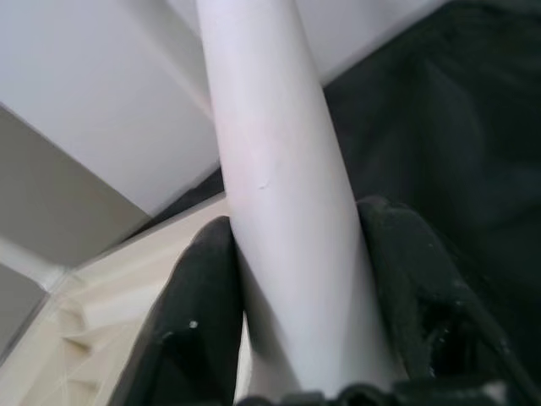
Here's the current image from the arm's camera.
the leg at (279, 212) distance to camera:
7.5 cm
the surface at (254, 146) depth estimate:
7.9 cm
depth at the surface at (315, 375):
6.6 cm
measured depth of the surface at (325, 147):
8.3 cm
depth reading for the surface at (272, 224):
7.4 cm
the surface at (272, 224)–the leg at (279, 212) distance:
0.3 cm
